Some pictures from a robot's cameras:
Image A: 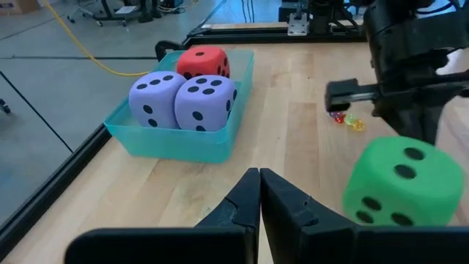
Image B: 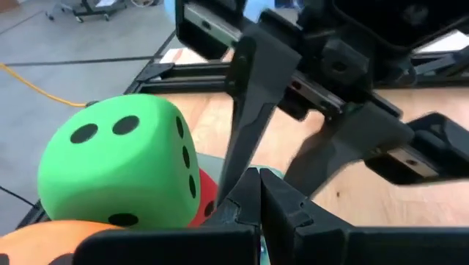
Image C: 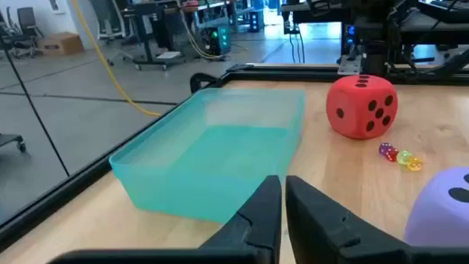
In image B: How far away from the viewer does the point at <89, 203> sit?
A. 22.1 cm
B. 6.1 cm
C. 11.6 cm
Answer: C.
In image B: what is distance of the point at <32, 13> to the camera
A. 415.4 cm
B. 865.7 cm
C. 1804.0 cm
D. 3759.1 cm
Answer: A.
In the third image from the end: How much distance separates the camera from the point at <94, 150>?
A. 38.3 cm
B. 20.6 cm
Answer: A.
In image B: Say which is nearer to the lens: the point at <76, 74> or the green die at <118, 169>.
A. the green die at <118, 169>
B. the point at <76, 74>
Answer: A.
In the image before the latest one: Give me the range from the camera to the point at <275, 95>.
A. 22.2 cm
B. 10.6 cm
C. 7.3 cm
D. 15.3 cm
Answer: B.
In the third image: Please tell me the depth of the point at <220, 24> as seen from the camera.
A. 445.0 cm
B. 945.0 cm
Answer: A.
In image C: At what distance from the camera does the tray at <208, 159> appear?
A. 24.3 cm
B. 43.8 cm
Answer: B.
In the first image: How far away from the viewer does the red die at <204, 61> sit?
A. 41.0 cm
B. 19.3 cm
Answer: A.
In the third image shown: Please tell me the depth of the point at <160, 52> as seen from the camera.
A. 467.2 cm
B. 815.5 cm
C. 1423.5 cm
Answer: A.
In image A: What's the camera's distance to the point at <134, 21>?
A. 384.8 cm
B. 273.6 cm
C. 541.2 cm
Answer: A.
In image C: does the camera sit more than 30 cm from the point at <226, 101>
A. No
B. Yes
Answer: B.
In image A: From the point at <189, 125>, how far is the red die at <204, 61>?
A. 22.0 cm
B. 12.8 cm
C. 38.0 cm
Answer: B.
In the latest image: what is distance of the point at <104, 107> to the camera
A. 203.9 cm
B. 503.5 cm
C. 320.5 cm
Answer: C.
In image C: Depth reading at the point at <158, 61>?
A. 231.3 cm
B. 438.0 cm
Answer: B.
